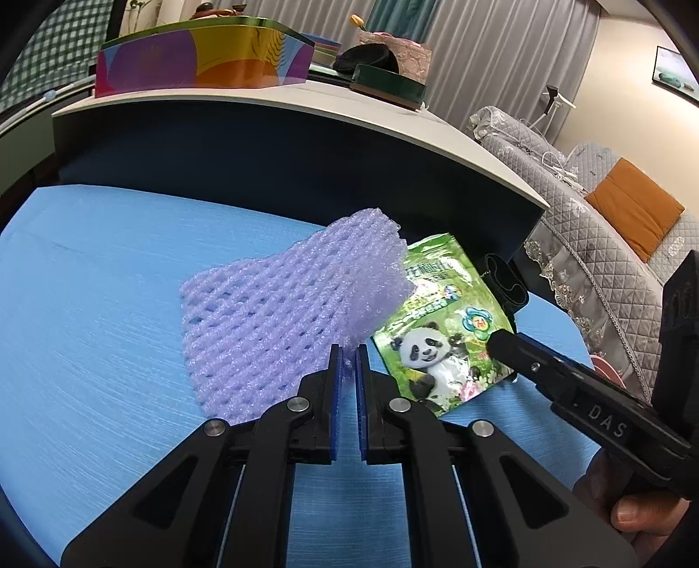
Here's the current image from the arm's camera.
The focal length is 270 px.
viewer distance to the spot at pixel (309,336): 0.13 metres.
d_depth(the spot at pixel (297,92), the spot at pixel (240,274)): 0.07 metres.
range to the spot at pixel (447,213): 0.21 metres.
depth reading for the spot at pixel (539,106): 1.35 metres.
the spot at pixel (365,63) z distance from camera: 0.43 metres.
